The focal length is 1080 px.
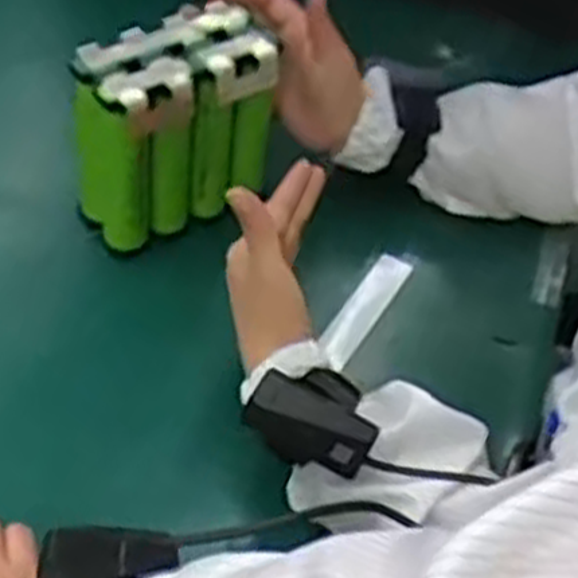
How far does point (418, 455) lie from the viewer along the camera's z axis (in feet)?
1.951

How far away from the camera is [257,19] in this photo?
30.59 inches

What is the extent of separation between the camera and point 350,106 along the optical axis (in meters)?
0.779

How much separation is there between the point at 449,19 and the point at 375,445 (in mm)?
506

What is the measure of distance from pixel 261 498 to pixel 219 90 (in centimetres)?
27.3

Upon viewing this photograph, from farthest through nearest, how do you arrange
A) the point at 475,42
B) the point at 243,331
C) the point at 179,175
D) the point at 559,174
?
the point at 475,42, the point at 559,174, the point at 179,175, the point at 243,331

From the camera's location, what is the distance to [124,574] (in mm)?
456

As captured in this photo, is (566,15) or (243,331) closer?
(243,331)

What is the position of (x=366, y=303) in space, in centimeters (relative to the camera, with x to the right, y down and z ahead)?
(5.6, 1.1, 80.7)

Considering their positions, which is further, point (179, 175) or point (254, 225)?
point (179, 175)

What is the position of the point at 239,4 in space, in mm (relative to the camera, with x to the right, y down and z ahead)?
(-35, -198, 758)

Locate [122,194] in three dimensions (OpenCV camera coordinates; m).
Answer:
(-0.116, -0.066, 0.746)

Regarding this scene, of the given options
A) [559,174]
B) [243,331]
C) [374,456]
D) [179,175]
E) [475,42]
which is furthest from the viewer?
[475,42]

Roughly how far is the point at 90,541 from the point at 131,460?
0.208 m

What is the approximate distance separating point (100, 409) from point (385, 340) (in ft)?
0.737

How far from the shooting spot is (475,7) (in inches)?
36.75

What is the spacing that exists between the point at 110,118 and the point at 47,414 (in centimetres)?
20.2

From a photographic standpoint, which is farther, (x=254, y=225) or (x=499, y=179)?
(x=499, y=179)

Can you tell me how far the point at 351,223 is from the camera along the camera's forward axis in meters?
0.821

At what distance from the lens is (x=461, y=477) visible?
0.599 meters

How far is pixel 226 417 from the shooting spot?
2.223 ft

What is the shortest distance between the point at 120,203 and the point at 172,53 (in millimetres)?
114

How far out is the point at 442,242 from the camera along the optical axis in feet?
2.730
